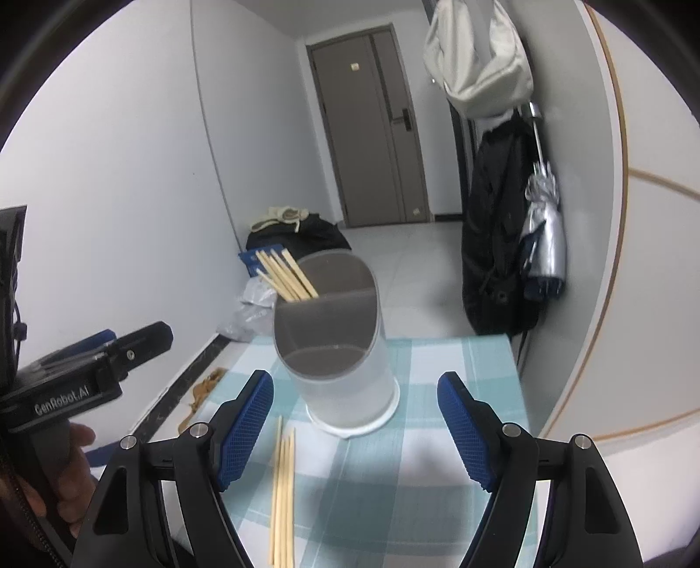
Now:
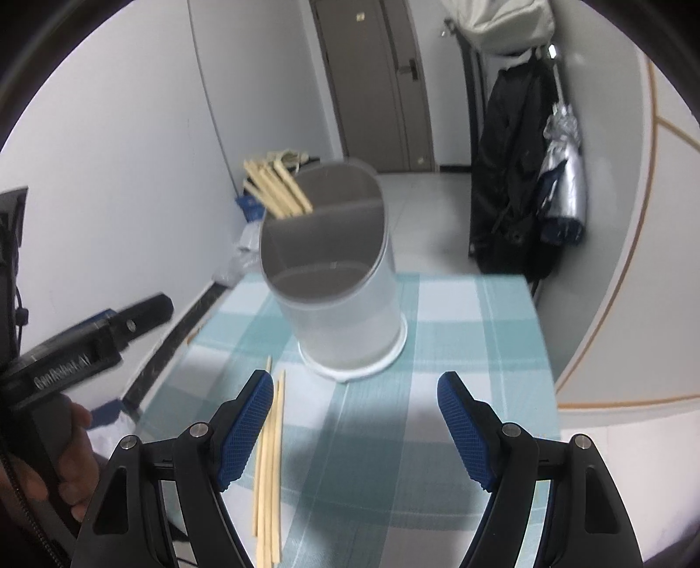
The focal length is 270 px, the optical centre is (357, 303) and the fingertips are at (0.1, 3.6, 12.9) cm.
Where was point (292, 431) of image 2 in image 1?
[303, 479]
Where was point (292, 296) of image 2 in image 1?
[301, 373]
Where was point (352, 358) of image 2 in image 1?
[353, 418]
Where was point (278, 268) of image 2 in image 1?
[289, 348]
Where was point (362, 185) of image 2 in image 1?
[358, 274]
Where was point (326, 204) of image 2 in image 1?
[329, 292]
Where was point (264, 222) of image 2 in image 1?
[276, 305]
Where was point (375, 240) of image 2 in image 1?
[370, 325]
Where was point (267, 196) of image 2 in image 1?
[277, 281]
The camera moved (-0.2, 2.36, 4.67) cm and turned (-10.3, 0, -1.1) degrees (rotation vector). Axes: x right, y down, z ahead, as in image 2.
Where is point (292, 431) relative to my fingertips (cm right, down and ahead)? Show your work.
In image 1: (303, 479)
Lens distortion: too large to triangulate
Depth ≈ 22.0 cm
Right of the camera ≈ -5.8 cm
Down from the camera ≈ 11.6 cm
Offset = (right, down, depth) - fingertips = (-5.8, 11.6, 22.0) - (0.1, 3.6, 12.9) = (-5.9, 8.0, 9.1) cm
Between the fingers? no
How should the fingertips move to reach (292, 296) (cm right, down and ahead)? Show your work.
In image 1: (301, 373)
Lens distortion: too large to triangulate
Depth ≈ 19.9 cm
Right of the camera = (x - centre x) * depth / focal length = (292 - 357) * 19.9 / 270 = -4.8 cm
Down from the camera = (y - centre y) * depth / focal length = (296 - 303) * 19.9 / 270 = -0.5 cm
Offset = (right, down, depth) - fingertips = (-4.8, -0.5, 19.9) - (0.1, 3.6, 12.9) = (-4.9, -4.1, 7.0) cm
Between the fingers? no
